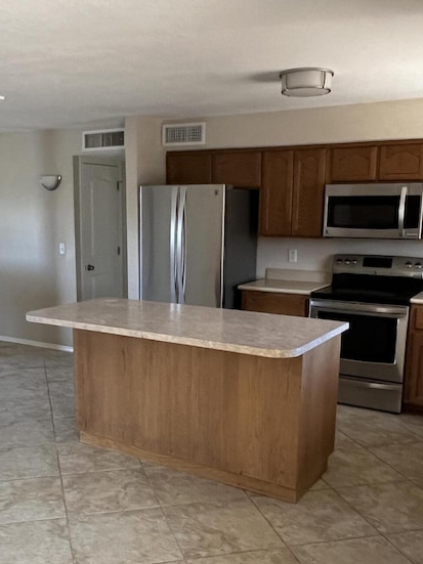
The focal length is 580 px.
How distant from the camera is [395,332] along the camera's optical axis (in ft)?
14.4

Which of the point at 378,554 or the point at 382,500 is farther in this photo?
the point at 382,500

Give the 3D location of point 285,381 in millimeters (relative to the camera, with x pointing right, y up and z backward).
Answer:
(374, -509, -2975)

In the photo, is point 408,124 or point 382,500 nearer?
point 382,500

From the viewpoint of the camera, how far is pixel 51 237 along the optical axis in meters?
6.27

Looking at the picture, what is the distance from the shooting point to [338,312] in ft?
15.0

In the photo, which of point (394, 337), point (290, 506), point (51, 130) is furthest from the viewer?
point (51, 130)

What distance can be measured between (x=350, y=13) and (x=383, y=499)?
7.83 feet

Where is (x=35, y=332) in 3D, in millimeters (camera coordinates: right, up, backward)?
(-1995, -570, -6483)

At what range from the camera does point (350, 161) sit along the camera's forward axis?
482 centimetres

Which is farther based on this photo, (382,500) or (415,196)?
(415,196)

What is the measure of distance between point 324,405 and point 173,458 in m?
0.93

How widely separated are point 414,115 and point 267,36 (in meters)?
2.12

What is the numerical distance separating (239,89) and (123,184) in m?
2.78

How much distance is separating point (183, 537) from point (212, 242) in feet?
8.89

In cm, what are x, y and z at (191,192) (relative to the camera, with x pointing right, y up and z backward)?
(-18, 74, -496)

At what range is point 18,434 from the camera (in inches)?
154

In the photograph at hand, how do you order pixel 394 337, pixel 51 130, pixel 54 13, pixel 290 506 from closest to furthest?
pixel 54 13 → pixel 290 506 → pixel 394 337 → pixel 51 130

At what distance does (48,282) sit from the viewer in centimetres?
633

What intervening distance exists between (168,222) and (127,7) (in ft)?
8.93

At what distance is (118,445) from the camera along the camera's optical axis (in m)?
3.64

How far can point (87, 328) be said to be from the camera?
128 inches

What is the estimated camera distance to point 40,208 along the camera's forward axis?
6.30m
